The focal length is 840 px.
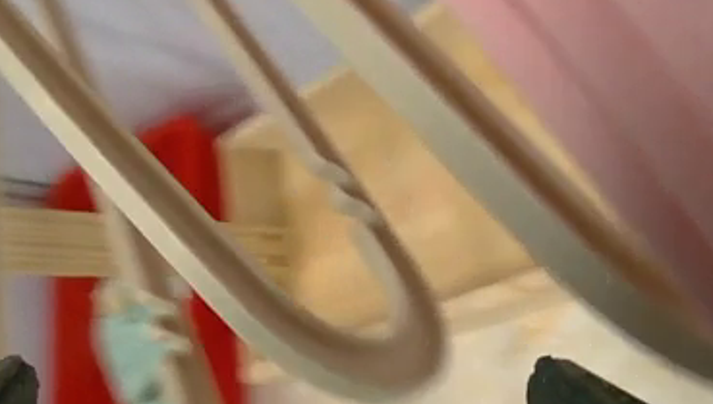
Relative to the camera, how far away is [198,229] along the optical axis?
15.5 cm

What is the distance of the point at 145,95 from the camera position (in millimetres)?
828

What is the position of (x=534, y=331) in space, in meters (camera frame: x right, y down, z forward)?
(0.126, 0.093, 0.597)

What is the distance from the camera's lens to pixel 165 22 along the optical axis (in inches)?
28.07

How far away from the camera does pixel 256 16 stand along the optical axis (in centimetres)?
72.6

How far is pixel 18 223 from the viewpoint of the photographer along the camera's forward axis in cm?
58.4

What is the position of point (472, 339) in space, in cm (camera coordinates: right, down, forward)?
(8.6, 10.4, 63.0)

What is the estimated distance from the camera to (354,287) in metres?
0.72

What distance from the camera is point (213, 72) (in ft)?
2.64

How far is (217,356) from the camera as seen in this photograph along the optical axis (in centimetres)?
77.9

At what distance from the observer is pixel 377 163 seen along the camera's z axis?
28.34 inches

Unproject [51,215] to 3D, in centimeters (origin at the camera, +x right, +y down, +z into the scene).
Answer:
(-22.6, 1.0, 60.7)
